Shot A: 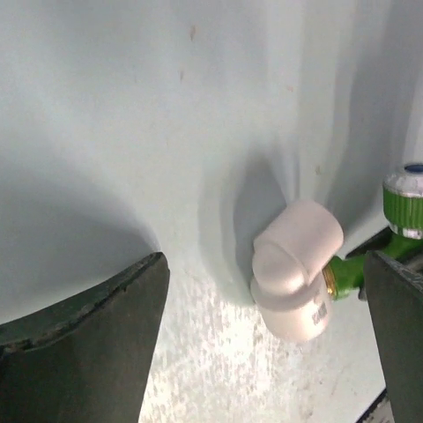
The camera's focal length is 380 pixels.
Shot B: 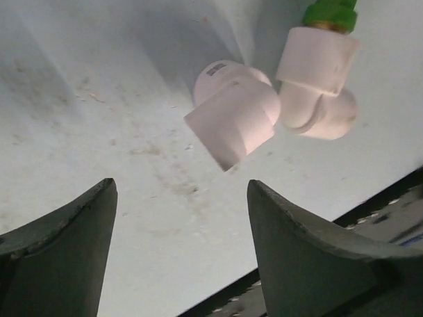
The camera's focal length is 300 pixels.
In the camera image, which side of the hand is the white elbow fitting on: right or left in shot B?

right

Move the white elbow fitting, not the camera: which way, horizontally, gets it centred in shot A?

left

